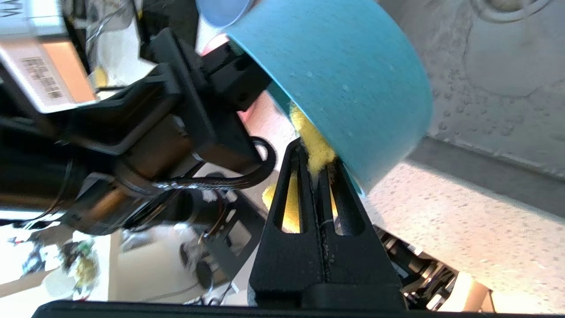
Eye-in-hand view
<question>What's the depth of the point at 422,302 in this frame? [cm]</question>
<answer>I'd estimate 103.7 centimetres.</answer>
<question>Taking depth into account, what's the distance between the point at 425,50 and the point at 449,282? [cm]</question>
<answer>Straight line: 83.6 centimetres.</answer>
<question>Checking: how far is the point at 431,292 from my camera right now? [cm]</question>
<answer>Depth: 103.3 centimetres.</answer>
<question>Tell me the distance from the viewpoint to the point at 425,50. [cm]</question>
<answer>53.1 centimetres or so.</answer>
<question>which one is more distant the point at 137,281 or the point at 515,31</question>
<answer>The point at 137,281 is farther.</answer>
